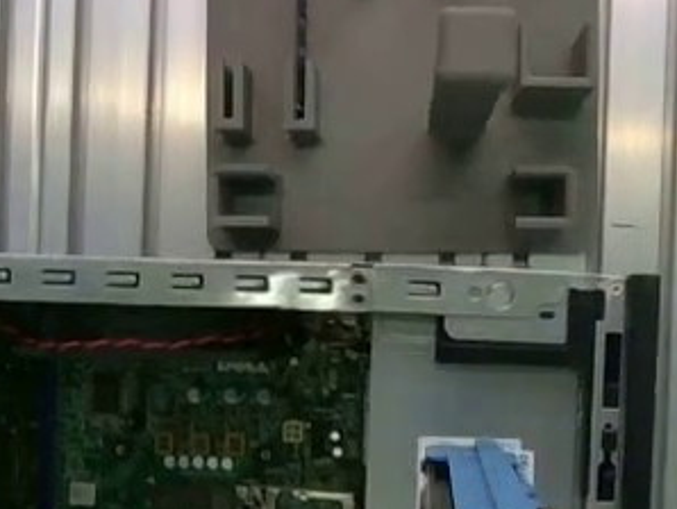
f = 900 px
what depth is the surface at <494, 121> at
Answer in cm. 48.0 centimeters
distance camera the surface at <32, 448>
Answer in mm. 455 millimeters
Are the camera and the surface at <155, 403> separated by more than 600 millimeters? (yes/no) no
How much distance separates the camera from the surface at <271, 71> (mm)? 490 millimeters
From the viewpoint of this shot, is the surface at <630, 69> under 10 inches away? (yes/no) no
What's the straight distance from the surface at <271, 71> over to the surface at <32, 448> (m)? 0.227 meters
